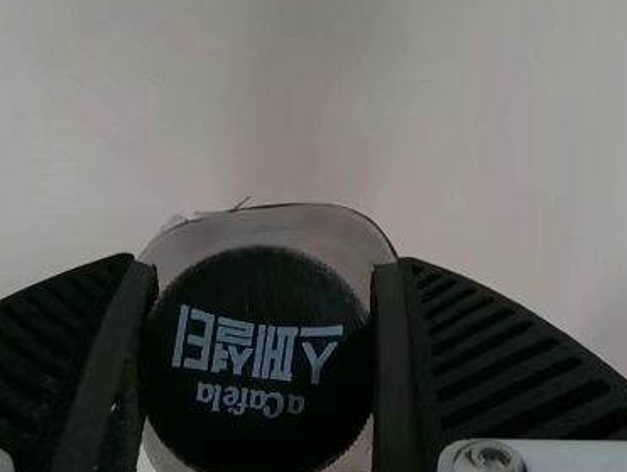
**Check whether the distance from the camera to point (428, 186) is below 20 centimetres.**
no

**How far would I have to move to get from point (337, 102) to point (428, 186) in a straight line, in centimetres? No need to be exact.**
Close to 7 centimetres.

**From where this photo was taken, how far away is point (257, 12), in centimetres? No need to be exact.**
Estimated at 36 centimetres.

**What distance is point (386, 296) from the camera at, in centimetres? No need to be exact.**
11 centimetres.

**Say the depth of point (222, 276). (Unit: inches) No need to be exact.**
Its depth is about 4 inches.

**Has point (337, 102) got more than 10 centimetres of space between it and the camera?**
yes

